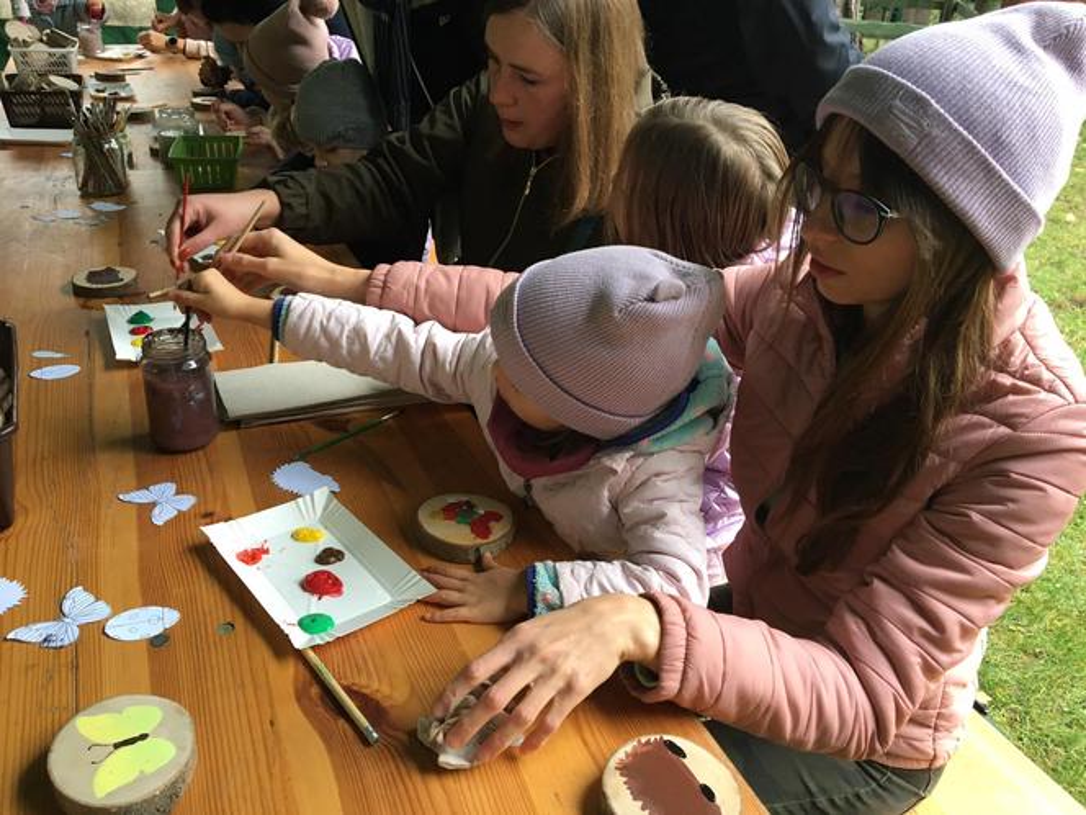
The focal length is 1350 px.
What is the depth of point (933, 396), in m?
1.26
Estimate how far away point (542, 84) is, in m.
1.84
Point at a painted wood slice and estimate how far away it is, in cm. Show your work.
Pixel: (463, 526)
Endpoints: (416, 526), (512, 527)
Span in the image = √((512 - 416)² + (527 - 526)²) = 96 px
Physical span ≈ 9.8 cm
Depth = focal length × physical span / span in the image = 1350 × 9.8 / 96 = 137.8 cm
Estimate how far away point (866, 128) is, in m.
1.24
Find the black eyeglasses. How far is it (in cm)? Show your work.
Pixel: (841, 205)
Endpoints: (795, 179), (882, 229)
Span in the image = √((882 - 795)² + (229 - 179)²) = 100 px
Physical span ≈ 9.3 cm
Depth = focal length × physical span / span in the image = 1350 × 9.3 / 100 = 125.6 cm
